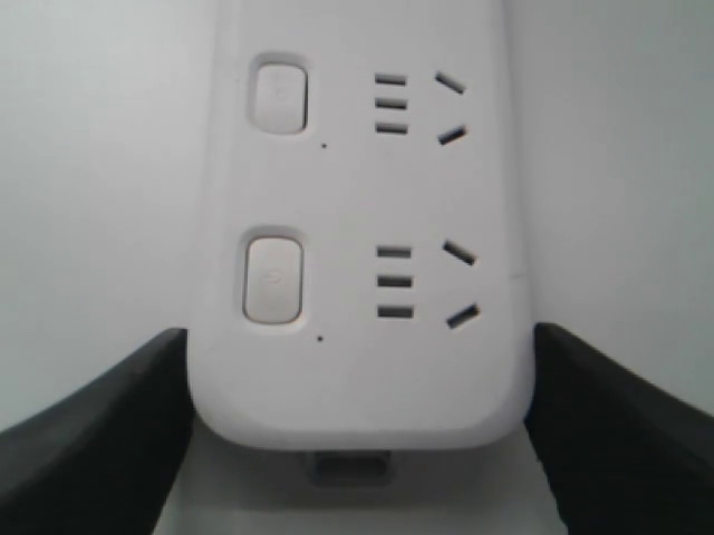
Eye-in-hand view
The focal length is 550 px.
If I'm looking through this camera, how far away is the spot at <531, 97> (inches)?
6.5 inches

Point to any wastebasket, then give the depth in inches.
wastebasket not found

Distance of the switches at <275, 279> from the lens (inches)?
4.2 inches

